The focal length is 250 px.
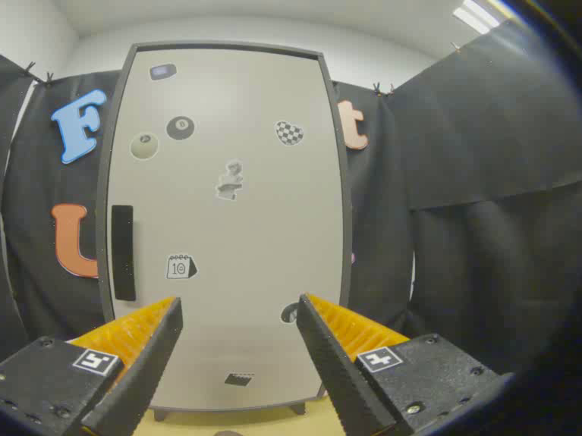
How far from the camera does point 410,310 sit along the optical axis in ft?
3.391

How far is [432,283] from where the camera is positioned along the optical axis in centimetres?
90.8

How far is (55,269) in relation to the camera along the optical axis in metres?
0.672

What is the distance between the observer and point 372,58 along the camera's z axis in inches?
69.96

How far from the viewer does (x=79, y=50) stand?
3.713 feet

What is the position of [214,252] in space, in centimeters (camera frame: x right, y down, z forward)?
(-10.7, 5.6, 33.7)

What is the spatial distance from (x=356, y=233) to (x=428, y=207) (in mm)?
405

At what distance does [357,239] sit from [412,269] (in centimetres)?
33.1

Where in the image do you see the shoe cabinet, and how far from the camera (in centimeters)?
(224, 223), 34.4 centimeters

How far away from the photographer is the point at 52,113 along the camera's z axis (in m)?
0.724

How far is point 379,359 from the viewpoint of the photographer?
0.074 m

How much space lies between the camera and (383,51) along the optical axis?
1.837 metres

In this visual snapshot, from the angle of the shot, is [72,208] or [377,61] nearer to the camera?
[72,208]

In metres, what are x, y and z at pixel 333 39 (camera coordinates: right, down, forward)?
(0.533, -1.842, 1.706)

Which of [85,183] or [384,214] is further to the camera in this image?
[384,214]

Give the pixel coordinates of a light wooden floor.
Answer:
(285, 431)

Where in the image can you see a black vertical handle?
[123, 251]

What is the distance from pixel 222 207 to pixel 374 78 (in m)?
2.114

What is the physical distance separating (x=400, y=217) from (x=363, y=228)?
20.2cm
